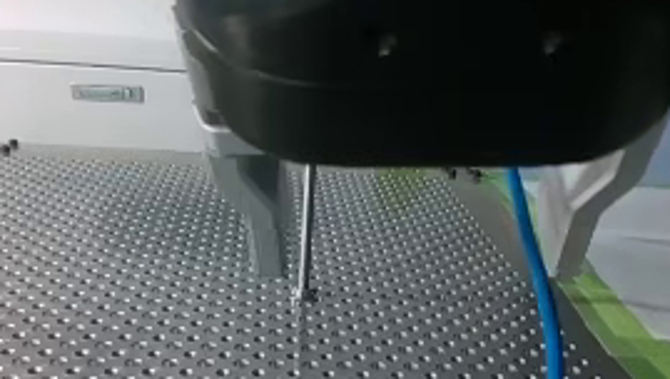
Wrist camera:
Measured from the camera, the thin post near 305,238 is 51.7 cm away.
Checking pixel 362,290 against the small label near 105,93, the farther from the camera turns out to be the small label near 105,93.
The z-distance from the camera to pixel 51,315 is 48.2 cm.
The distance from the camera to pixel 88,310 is 48.5 cm.
